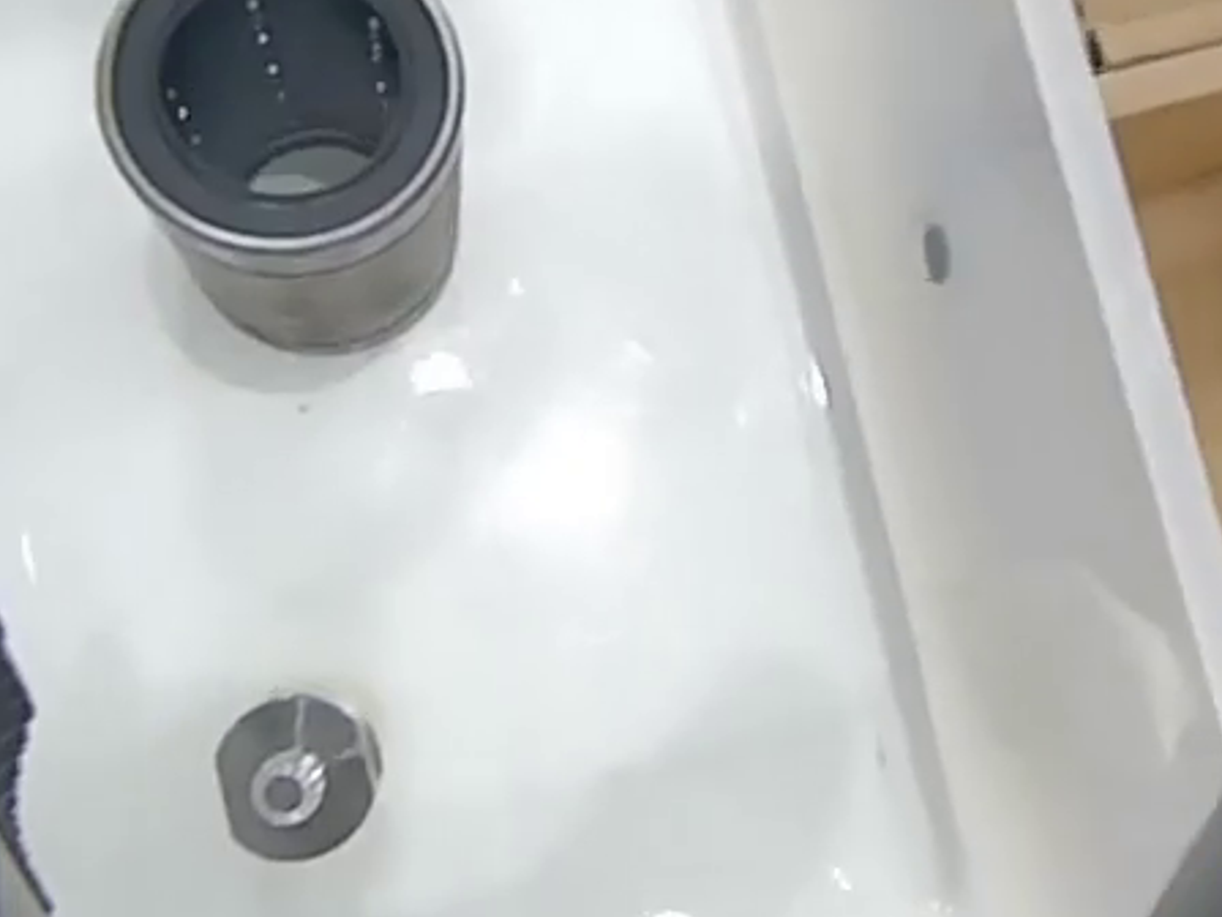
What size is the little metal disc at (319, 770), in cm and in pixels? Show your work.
Actual span ≈ 2.3 cm
Edges: (221, 796), (377, 756)
Span in the image = √((377 − 221)² + (796 − 756)²) = 161 px
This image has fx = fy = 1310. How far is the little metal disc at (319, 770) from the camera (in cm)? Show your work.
Depth = focal length × actual span ÷ span in the image = 1310 × 2.3 ÷ 161 = 18.7 cm
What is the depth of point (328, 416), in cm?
24.9
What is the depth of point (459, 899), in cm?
23.8
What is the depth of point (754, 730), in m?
0.251
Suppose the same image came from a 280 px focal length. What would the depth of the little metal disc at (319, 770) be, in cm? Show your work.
Depth = focal length × actual span ÷ span in the image = 280 × 2.3 ÷ 161 = 4.0 cm
